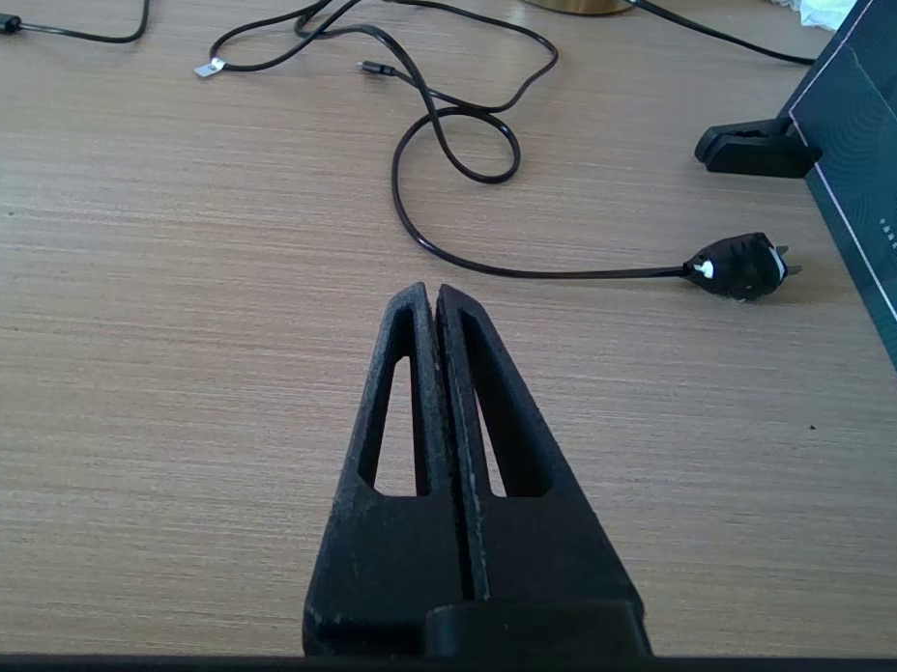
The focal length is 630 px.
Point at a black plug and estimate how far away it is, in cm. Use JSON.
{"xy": [740, 269], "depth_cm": 28.6}
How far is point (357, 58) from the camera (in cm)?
39.5
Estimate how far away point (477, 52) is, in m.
0.41
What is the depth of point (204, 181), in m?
0.33
